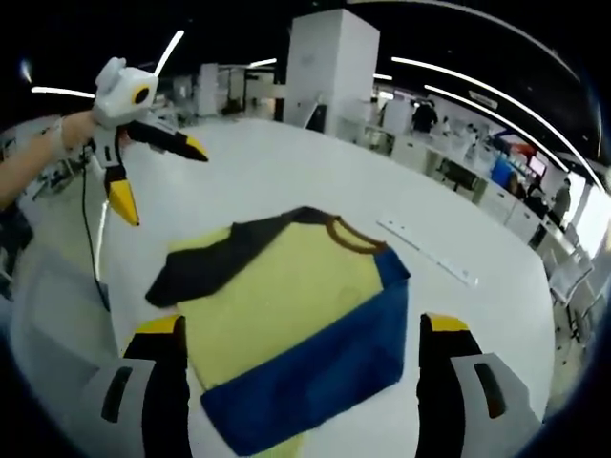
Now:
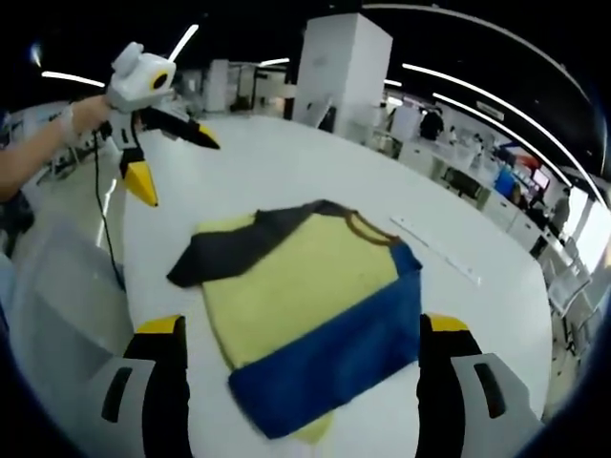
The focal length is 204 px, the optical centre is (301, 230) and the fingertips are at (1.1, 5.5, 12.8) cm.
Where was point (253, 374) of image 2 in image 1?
[224, 395]
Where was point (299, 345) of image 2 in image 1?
[270, 366]
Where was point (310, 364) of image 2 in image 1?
[280, 386]
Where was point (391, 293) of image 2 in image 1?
[375, 307]
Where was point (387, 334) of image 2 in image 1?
[366, 353]
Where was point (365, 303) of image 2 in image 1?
[345, 319]
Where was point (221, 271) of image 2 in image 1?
[195, 290]
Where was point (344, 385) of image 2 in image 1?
[314, 408]
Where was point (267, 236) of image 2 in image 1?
[243, 250]
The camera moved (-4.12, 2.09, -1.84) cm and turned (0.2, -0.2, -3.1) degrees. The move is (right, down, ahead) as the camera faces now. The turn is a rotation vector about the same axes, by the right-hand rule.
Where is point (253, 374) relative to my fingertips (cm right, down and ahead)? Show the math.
Match in image 1: (224, 395)
Lens distortion: too large to triangulate
Estimated depth ≈ 16.5 cm
Right of the camera ≈ -4.8 cm
Down from the camera ≈ 14.7 cm
From the fingertips = (right, down, depth) - fingertips = (-4.8, 14.7, 16.5) - (1.1, 5.5, 12.8) = (-5.9, 9.2, 3.7) cm
Would the fingertips close on that exact spot? no
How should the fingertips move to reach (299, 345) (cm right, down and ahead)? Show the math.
Match in image 1: (270, 366)
Lens distortion: too large to triangulate
Estimated depth ≈ 20.4 cm
Right of the camera ≈ -0.3 cm
Down from the camera ≈ 13.1 cm
From the fingertips = (right, down, depth) - fingertips = (-0.3, 13.1, 20.4) - (1.1, 5.5, 12.8) = (-1.4, 7.6, 7.6) cm
Would the fingertips close on that exact spot? no
